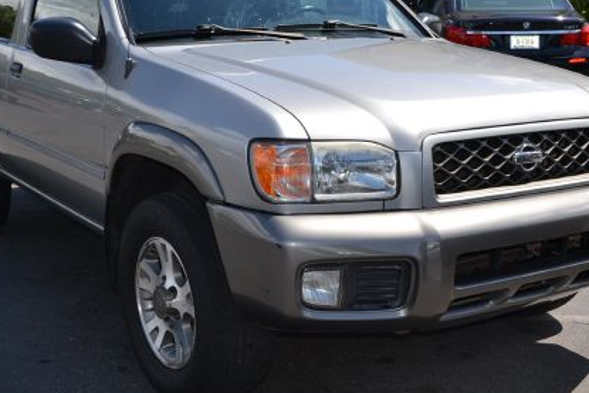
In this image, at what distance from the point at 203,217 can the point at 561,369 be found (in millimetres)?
1782

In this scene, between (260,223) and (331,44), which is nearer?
(260,223)

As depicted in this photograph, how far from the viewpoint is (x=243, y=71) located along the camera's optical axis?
3.72m

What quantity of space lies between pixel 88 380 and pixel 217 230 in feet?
3.78

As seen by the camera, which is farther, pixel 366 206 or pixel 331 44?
pixel 331 44

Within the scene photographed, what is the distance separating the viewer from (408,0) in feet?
51.0

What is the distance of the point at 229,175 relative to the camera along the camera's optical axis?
333 cm

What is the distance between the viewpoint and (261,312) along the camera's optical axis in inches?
129

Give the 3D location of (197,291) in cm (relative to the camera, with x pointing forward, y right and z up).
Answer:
(347, -34, -34)

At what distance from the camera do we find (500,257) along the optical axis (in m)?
3.42

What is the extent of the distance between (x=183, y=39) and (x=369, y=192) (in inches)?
54.8

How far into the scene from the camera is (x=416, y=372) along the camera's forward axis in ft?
13.9

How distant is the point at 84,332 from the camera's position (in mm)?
4651

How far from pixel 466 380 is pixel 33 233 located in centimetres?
339

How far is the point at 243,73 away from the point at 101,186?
3.10 ft

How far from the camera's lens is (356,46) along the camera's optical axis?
4.38 m

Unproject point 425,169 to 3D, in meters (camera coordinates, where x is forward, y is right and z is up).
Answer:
(3.30, 0.44, 0.09)

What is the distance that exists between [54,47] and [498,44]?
749cm

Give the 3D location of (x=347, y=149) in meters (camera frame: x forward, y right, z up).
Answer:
(3.27, 0.18, 0.16)

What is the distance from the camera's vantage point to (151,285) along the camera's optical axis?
3878mm

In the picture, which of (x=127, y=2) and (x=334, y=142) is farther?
(x=127, y=2)
